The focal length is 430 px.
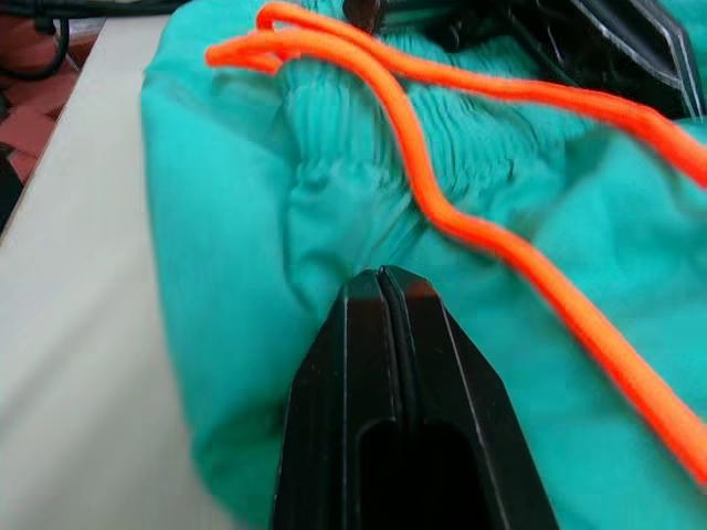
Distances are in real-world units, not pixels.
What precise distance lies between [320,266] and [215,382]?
0.031 meters

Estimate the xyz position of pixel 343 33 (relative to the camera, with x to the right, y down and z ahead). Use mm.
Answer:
(-3, -64, 122)

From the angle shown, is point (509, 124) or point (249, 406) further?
point (509, 124)

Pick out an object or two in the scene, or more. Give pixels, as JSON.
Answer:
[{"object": "orange cord", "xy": [520, 265]}]

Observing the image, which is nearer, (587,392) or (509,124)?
(587,392)

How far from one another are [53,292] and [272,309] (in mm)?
71

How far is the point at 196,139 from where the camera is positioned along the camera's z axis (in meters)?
0.106

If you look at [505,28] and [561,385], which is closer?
[561,385]

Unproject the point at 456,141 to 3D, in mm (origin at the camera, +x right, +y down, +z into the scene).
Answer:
(26, -30, 109)

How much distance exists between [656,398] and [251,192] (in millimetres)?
87

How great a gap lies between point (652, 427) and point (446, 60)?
0.113 meters

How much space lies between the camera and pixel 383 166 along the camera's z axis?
0.342 feet

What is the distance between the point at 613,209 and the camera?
0.093 metres

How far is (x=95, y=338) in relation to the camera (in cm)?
10.4

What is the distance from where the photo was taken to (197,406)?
0.253 feet

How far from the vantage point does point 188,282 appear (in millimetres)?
89

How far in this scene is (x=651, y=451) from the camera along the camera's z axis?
70mm

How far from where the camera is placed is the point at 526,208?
3.94 inches
